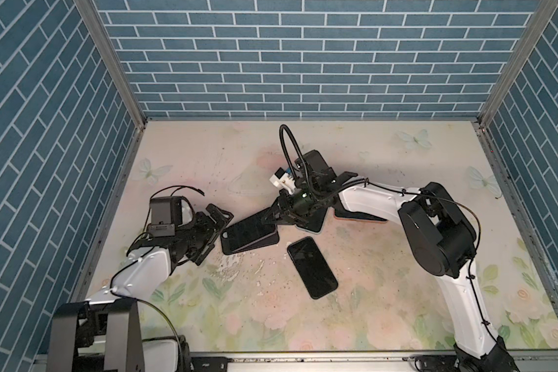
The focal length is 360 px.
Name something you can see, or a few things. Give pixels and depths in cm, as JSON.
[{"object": "black phone face up", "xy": [317, 277], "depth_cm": 88.7}]
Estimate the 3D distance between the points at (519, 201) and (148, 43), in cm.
119.5
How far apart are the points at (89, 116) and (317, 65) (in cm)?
65.6
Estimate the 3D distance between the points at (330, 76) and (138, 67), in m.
0.592
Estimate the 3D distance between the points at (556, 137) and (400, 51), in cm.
46.7
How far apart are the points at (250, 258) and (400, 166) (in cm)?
52.7
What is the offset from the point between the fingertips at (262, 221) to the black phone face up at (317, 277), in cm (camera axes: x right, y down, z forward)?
13.6, 13.4, -2.4
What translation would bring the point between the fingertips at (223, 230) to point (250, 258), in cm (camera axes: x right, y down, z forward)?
6.6, 7.6, 1.5
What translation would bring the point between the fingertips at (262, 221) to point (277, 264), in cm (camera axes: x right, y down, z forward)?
3.8, 10.8, 0.1
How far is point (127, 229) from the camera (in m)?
0.977
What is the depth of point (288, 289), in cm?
87.2
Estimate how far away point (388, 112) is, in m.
1.261
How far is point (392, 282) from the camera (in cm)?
88.6
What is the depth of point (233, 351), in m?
0.788
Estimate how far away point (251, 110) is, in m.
1.253
